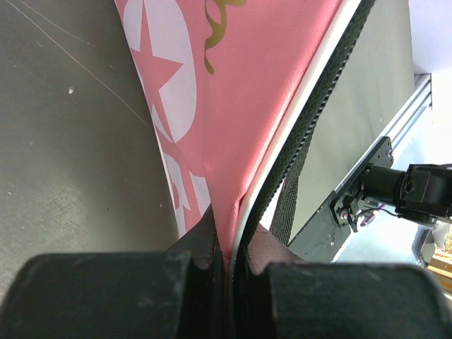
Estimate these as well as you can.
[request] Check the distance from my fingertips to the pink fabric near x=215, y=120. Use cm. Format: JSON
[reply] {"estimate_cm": 6.2}
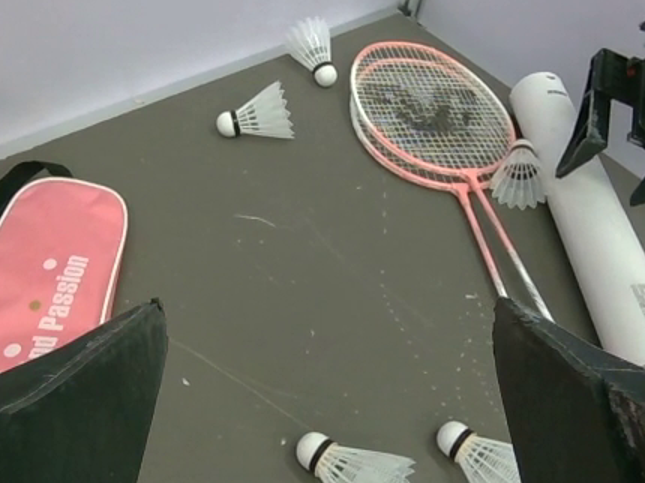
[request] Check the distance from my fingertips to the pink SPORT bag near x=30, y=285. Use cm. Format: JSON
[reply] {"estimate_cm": 38.8}
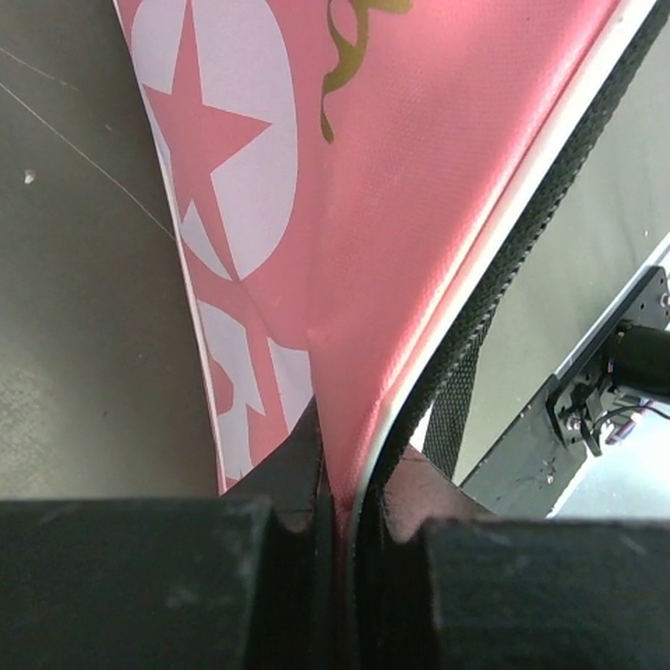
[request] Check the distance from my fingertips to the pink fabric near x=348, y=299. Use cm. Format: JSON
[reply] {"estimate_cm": 6.0}
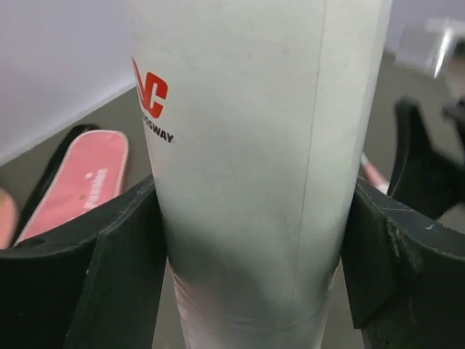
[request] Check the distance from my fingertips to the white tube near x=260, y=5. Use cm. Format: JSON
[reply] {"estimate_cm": 9.4}
